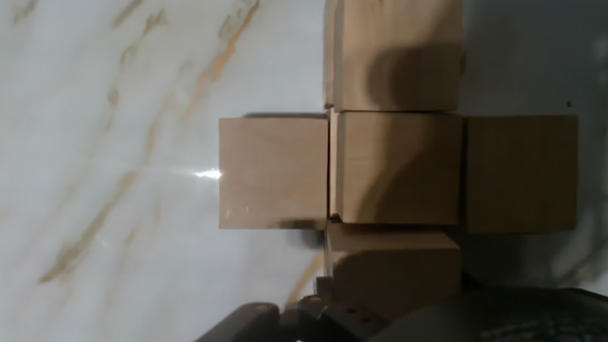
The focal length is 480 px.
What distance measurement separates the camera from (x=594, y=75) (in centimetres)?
30.8

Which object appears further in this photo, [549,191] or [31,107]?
[31,107]

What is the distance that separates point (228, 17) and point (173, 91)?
5.8 centimetres

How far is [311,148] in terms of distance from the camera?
0.251m

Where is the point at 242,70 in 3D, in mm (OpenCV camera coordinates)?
(-39, -64, 307)

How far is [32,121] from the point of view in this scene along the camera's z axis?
309 millimetres

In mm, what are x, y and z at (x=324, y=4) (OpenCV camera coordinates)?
(13, -104, 304)

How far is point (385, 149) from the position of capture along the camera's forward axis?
8.17 inches

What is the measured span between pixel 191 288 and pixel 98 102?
0.133 m

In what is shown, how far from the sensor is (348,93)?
0.201m

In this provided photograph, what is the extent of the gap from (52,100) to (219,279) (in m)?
0.155

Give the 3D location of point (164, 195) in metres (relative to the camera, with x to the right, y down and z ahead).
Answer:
(-0.090, 0.016, 0.313)

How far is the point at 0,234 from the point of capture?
31.4 cm

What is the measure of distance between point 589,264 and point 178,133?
28.1cm

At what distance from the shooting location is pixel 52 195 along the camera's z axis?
313 millimetres

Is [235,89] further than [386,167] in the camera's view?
Yes

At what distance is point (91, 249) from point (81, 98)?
0.097m

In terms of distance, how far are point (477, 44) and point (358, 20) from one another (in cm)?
14.0

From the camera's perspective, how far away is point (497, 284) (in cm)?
31.9

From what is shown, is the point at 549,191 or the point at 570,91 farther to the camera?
the point at 570,91

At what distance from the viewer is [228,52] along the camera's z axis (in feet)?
1.005
